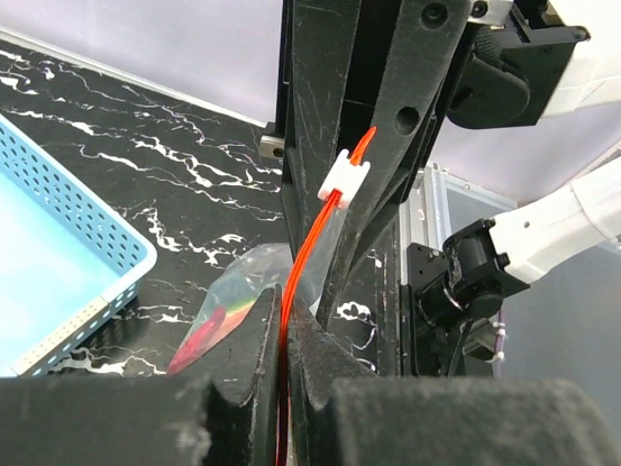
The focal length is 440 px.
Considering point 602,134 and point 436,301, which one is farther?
point 602,134

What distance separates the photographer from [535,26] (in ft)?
0.807

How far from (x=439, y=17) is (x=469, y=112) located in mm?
126

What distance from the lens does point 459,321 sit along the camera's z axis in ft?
1.725

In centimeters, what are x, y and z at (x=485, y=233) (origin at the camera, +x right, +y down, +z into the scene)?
(18.5, 0.0, 47.5)

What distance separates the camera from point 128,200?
49.9 cm

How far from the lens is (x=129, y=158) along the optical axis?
53.4cm

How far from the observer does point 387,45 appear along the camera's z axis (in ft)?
0.513

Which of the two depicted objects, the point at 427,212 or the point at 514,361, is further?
the point at 427,212

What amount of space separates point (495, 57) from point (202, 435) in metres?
0.249

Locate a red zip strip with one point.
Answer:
(299,268)

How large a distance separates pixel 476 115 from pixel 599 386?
1.803 feet

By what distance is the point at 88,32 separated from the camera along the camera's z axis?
2.033ft

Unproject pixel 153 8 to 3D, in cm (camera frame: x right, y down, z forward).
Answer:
(-21.2, -30.2, 58.7)

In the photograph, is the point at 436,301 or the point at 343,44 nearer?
the point at 343,44

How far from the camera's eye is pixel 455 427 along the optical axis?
3.1 cm

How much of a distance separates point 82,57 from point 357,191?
616mm

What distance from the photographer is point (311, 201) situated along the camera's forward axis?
15.7cm
